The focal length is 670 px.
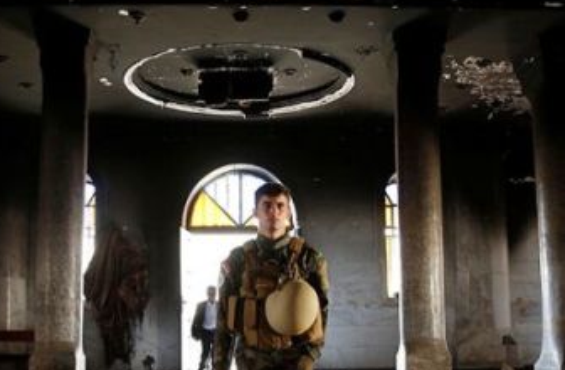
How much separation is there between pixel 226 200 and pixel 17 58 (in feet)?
17.3

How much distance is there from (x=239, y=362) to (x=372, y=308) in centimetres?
1075

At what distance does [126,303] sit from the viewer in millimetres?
13234

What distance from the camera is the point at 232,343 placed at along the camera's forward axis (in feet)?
11.5

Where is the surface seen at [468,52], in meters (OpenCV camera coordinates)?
(2.96, -2.07, 10.90)

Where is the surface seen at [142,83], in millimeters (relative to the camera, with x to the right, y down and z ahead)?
(-2582, -1845, 12531)

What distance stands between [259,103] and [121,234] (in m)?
3.99

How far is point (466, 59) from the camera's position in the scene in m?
11.3

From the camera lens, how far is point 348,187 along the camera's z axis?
14.4 m

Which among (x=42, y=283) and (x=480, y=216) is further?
(x=480, y=216)

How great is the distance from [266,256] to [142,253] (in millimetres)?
10455

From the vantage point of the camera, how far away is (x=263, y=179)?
1469 centimetres

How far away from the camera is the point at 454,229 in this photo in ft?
46.9

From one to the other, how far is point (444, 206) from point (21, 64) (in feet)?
28.8

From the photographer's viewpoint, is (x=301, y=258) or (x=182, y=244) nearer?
(x=301, y=258)

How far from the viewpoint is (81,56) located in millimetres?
9771

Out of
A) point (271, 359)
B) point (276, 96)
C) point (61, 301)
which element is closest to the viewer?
point (271, 359)

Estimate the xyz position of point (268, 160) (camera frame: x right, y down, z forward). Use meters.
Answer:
(-0.31, -0.50, 14.46)

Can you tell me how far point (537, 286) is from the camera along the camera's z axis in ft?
46.9

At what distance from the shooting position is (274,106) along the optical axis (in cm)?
1363

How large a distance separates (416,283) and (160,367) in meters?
6.29

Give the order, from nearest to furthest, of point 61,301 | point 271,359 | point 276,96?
point 271,359 → point 61,301 → point 276,96

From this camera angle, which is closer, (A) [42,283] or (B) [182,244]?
(A) [42,283]
